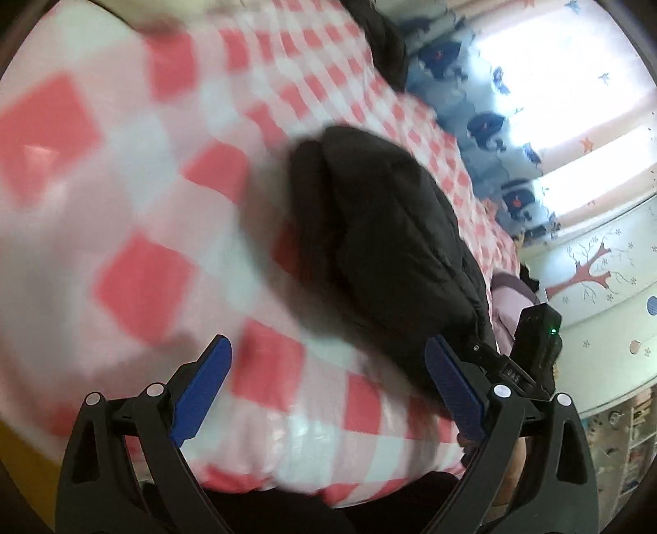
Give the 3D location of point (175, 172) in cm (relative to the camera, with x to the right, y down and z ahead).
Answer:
(-10.1, -6.4, 14.0)

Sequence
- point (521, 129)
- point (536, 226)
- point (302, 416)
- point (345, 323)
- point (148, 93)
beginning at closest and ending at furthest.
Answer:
1. point (148, 93)
2. point (302, 416)
3. point (345, 323)
4. point (521, 129)
5. point (536, 226)

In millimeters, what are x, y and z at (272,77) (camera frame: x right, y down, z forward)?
(-76, -269, 277)

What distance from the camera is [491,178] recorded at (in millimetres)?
1161

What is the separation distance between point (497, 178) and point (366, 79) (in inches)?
40.21

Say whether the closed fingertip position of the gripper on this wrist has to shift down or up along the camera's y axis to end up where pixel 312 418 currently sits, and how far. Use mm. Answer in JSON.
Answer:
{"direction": "down", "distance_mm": 86}

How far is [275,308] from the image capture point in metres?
0.19

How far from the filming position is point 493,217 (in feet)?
4.38

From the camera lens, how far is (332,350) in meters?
0.22

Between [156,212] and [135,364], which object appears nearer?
[135,364]

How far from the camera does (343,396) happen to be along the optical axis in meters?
0.21

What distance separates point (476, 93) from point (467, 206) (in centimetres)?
56.4

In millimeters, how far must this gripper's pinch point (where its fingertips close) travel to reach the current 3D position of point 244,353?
68

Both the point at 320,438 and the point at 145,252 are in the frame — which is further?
the point at 320,438

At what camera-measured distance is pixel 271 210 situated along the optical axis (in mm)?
227

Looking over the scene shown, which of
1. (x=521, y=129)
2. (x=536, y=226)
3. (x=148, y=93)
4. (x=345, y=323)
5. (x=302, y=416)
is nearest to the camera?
(x=148, y=93)

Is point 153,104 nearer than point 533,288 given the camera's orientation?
Yes

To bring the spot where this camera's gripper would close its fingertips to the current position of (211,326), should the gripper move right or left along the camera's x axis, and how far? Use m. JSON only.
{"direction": "left", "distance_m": 0.071}

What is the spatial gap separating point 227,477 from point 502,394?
0.539ft

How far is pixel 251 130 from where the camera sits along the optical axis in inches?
9.12

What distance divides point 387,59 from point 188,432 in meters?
1.08

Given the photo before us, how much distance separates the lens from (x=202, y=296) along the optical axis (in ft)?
0.47

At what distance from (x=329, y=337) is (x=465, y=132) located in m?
1.27

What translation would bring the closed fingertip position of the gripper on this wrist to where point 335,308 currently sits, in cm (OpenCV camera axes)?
(0.8, 0.2, 10.6)

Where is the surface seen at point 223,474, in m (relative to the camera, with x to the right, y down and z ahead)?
(-0.067, 0.133, 0.114)

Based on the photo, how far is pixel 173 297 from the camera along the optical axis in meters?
0.13

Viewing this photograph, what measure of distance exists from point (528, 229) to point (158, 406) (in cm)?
191.7
